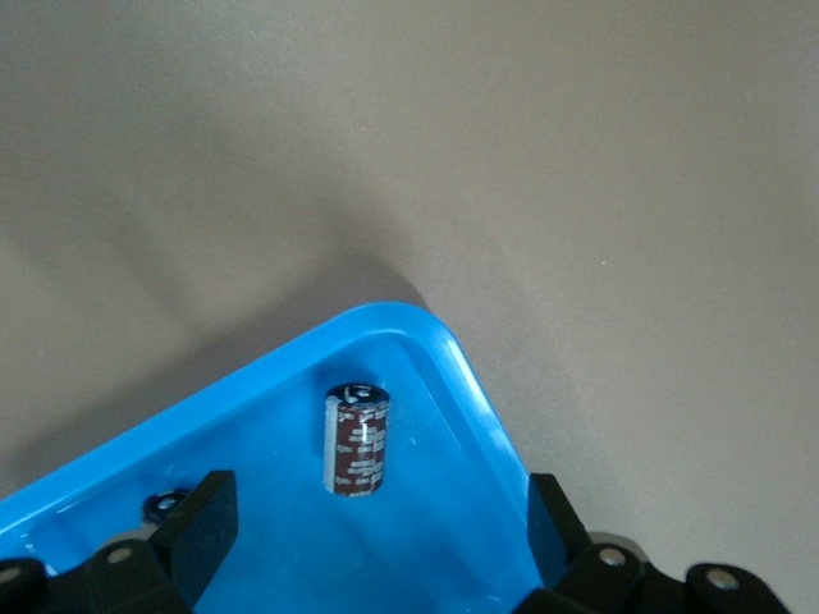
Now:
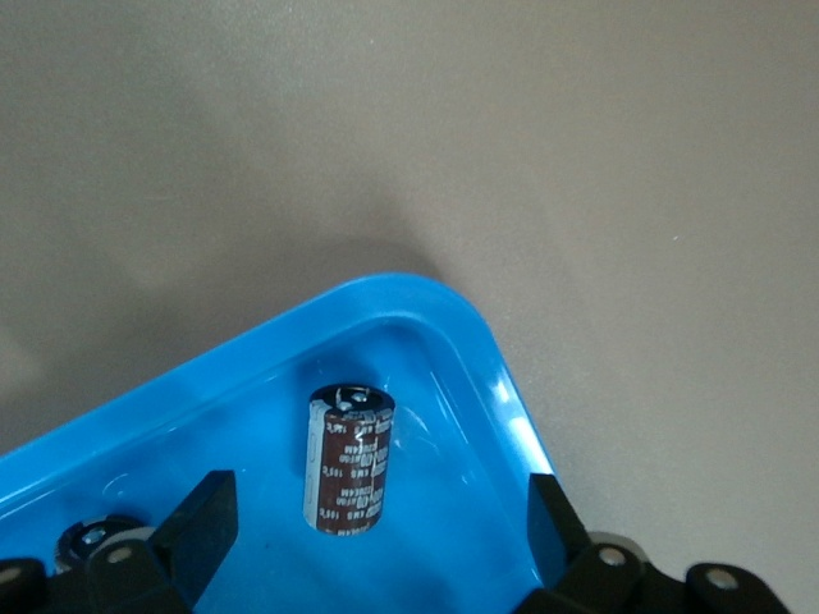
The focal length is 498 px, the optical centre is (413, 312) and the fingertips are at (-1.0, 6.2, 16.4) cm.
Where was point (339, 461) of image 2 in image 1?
[349, 440]
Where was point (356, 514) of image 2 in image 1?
[363, 481]
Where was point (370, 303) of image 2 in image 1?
[366, 324]
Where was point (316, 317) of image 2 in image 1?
[328, 336]
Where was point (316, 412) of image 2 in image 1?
[330, 405]
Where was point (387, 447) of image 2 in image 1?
[384, 429]
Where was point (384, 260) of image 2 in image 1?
[375, 289]
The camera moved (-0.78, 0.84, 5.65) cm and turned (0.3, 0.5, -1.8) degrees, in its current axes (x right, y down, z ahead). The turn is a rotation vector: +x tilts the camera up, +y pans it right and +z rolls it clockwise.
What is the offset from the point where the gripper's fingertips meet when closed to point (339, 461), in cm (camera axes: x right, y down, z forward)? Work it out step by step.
In image 1: (349, 440)
Lens distortion: small
Corrected for the turn = (349, 440) rotated by (-0.3, -0.5, 1.8) degrees = (340, 441)
Disparity in y = 441 - 461 = -20 px
Pixels from centre = 441 - 312 = 129 px
Depth = (focal length * move down - pixels from centre * move ahead) / disparity = (498 * 0.84 - 129 * 5.65) / (-20) = (418.32 - 728.85) / (-20) = -310.53 / (-20) = 15.5 cm
Right of the camera = (x - centre x) * depth / focal length = (339 - 413) * 15.5 / 498 = -2.3 cm
Down from the camera = (y - centre y) * depth / focal length = (461 - 312) * 15.5 / 498 = 4.6 cm
From the fingertips = (right, down, depth) - fingertips = (-2.3, 4.6, 15.5) - (-1.0, 6.2, 16.4) = (-1.3, -1.6, -0.9) cm
Between the fingers? maybe
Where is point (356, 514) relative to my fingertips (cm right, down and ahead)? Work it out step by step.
In image 1: (363, 481)
Lens distortion: small
Corrected for the turn = (363, 481) rotated by (-0.3, -0.5, 1.8) degrees = (353, 482)
Disparity in y = 482 - 514 = -32 px
Pixels from centre = 482 - 312 = 170 px
Depth = (focal length * move down - pixels from centre * move ahead) / disparity = (498 * 0.84 - 170 * 5.65) / (-32) = (418.32 - 960.5) / (-32) = -542.18 / (-32) = 16.9 cm
Right of the camera = (x - centre x) * depth / focal length = (356 - 413) * 16.9 / 498 = -1.9 cm
Down from the camera = (y - centre y) * depth / focal length = (514 - 312) * 16.9 / 498 = 6.9 cm
From the fingertips = (right, down, depth) - fingertips = (-1.9, 6.9, 16.9) - (-1.0, 6.2, 16.4) = (-0.9, 0.7, 0.5) cm
Between the fingers? maybe
